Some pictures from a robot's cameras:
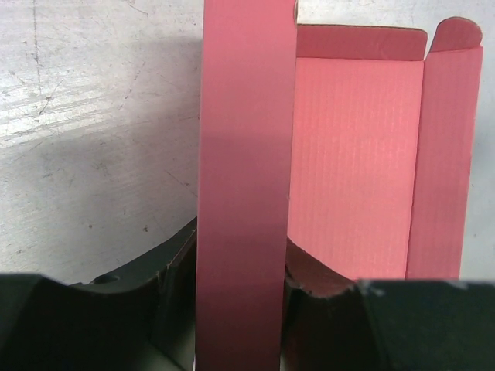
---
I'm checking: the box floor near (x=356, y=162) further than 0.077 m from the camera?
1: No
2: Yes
2
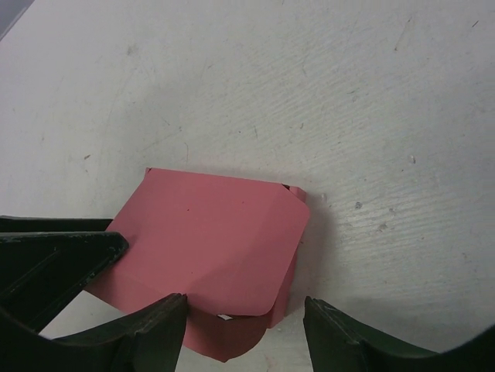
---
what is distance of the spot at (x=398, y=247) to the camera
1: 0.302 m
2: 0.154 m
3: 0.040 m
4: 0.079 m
2
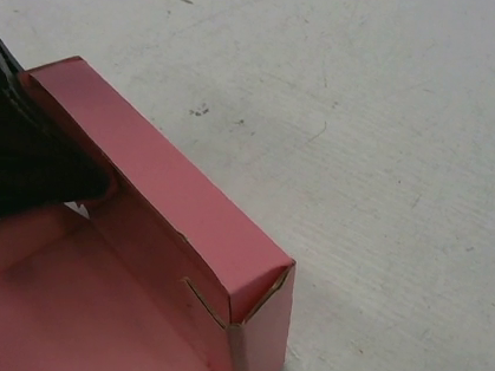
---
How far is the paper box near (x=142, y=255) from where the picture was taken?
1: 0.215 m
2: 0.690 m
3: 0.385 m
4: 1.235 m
1
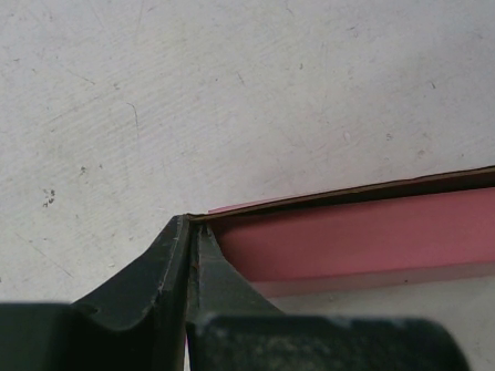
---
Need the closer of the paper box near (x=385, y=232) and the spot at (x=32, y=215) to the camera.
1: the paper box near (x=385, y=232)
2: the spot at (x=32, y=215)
1
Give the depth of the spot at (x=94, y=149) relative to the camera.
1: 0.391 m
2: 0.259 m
2
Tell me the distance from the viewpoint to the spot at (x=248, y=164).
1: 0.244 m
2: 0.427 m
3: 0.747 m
1
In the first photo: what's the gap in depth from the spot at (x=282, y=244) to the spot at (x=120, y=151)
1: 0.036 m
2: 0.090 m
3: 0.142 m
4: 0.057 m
4
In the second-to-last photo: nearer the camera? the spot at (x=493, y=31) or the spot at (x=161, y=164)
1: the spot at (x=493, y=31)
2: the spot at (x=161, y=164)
2
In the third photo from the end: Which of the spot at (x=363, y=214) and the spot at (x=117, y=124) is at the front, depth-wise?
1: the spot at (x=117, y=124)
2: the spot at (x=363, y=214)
2
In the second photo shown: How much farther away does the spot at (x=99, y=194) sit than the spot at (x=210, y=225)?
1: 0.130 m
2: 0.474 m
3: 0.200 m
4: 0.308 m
1
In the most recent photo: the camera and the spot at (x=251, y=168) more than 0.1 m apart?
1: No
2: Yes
2
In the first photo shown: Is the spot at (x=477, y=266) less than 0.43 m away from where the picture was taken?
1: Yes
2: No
1
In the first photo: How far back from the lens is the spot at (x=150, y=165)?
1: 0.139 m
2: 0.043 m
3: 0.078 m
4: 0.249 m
1
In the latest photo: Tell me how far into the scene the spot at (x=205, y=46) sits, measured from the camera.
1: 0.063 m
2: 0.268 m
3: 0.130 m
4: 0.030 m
2
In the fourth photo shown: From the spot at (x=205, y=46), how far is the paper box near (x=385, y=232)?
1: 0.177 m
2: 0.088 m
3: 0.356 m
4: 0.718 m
1
